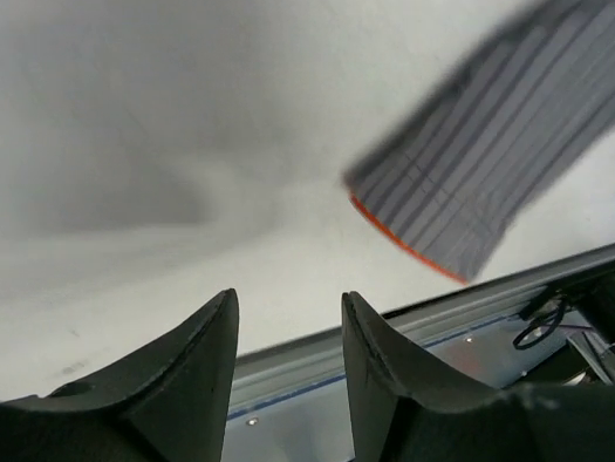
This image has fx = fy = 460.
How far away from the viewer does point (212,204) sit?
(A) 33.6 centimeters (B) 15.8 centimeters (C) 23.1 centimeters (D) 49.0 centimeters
(B)
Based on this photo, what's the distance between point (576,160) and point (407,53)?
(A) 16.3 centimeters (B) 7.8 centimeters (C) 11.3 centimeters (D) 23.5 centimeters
(A)
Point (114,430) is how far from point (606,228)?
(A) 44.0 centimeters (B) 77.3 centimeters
(A)
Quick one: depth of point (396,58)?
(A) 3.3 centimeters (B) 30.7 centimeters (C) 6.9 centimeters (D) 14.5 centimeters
(D)
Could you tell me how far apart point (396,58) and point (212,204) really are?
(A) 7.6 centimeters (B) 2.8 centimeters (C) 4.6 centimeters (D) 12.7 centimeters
(A)
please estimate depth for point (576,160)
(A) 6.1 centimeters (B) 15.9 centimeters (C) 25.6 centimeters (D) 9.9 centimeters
(C)
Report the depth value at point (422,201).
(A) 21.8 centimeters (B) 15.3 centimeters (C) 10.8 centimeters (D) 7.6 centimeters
(A)
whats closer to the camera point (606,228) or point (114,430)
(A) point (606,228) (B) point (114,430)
(B)
